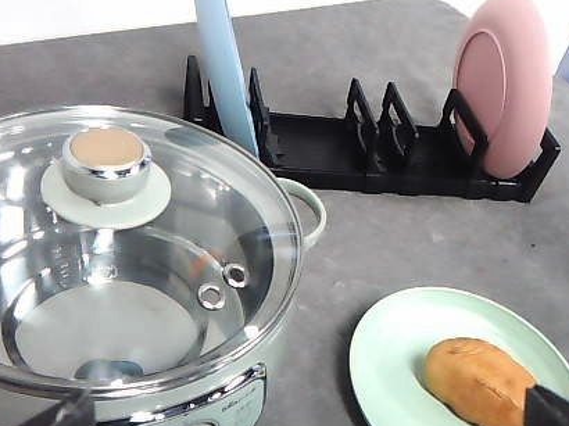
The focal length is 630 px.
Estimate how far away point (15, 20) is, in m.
0.752
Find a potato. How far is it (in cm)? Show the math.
Position in the image: (471, 373)
Endpoints: (461, 417), (500, 348)
Size in the image = sqrt((500 - 461)**2 + (417 - 348)**2) = 79 px
Actual size ~ 6.3 cm
Distance from the camera = focal length * actual size / size in the image = 630 * 6.3 / 79 = 50.2 cm
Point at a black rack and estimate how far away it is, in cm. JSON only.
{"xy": [390, 154], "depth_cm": 73.3}
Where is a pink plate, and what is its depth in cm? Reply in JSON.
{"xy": [501, 68], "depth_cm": 64.4}
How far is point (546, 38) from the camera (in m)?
0.619
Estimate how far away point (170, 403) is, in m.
0.324
